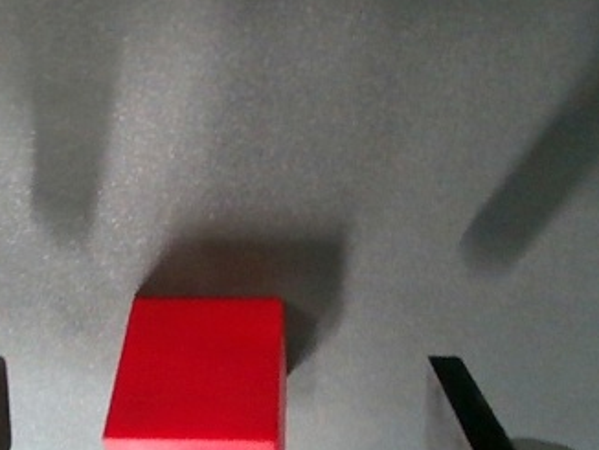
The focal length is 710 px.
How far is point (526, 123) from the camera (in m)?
0.13
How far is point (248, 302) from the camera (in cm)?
16.6
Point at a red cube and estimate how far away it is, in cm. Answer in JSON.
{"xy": [193, 438], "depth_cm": 14.1}
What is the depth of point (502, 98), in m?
0.13
